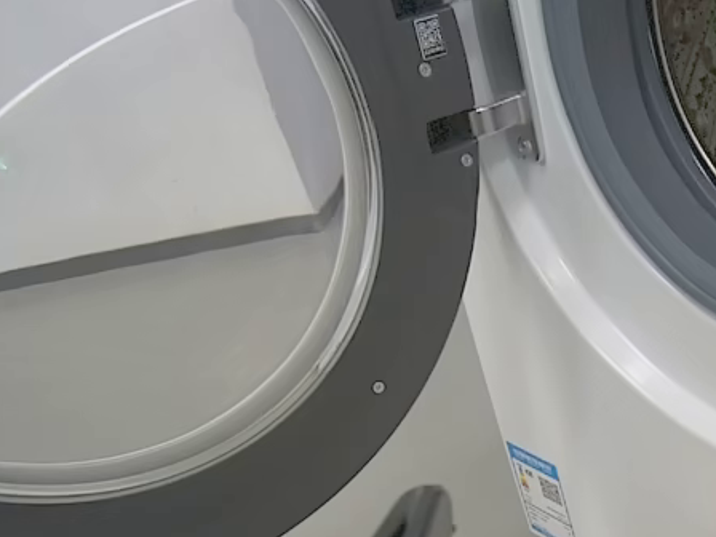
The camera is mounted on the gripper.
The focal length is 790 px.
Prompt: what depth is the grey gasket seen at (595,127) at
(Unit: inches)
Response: 17.7 in

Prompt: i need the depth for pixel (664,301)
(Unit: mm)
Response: 454 mm

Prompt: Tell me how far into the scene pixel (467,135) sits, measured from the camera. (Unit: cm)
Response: 48.3 cm

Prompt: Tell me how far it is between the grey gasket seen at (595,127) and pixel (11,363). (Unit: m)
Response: 0.321 m

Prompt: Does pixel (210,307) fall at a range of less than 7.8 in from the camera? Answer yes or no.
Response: No

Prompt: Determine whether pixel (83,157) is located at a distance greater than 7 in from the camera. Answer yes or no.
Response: Yes

